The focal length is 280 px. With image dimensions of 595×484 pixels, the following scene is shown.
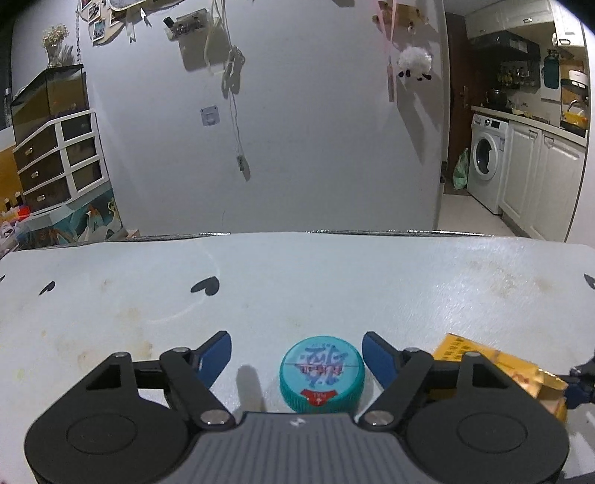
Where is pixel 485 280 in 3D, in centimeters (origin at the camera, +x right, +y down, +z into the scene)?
(17.2, 0.8, 21.1)

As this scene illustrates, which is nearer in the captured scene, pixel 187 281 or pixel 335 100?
pixel 187 281

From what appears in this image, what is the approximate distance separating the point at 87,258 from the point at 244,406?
334mm

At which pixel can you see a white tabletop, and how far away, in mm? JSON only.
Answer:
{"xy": [335, 283], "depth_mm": 229}

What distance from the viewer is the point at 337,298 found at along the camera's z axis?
214 mm

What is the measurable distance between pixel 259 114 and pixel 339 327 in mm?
696

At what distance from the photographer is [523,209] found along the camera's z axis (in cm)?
150.3

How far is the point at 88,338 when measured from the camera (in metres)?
0.19

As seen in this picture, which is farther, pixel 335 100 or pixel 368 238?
pixel 335 100

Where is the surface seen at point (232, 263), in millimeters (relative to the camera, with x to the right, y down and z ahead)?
(-63, -7, 267)

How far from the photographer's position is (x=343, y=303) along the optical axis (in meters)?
0.21

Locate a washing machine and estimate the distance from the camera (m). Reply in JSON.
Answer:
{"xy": [485, 160], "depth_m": 1.892}

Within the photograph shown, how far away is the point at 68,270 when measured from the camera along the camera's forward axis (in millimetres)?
293

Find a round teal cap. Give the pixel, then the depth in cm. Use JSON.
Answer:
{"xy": [322, 372], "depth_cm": 14.2}

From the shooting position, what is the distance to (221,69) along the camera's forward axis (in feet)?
1.99

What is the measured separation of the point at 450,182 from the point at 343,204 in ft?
7.91

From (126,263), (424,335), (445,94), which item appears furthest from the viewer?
(445,94)

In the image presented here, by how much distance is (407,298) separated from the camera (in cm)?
20.6

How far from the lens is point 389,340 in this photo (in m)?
0.18

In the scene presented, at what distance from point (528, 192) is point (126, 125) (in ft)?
7.66
